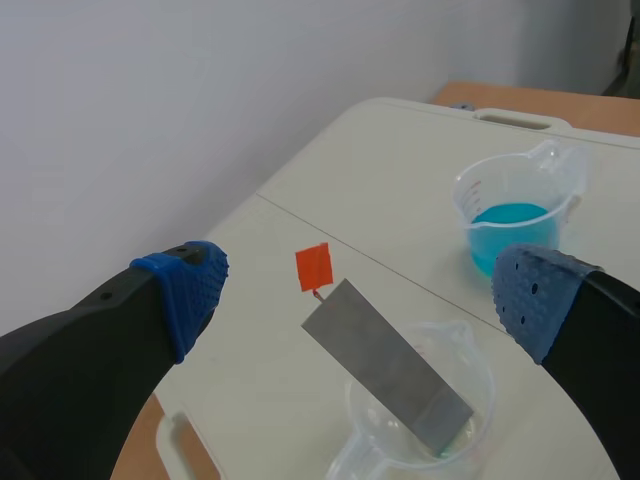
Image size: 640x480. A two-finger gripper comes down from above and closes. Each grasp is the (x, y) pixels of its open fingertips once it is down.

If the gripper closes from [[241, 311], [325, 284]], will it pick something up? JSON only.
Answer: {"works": false, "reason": "finger_hits_object"}

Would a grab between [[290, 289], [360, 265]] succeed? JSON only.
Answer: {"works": true}

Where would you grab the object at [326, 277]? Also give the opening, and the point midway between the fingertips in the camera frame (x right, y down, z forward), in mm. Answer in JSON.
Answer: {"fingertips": [[295, 302], [354, 263]], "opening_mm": 53, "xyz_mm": [1, 26, 296]}

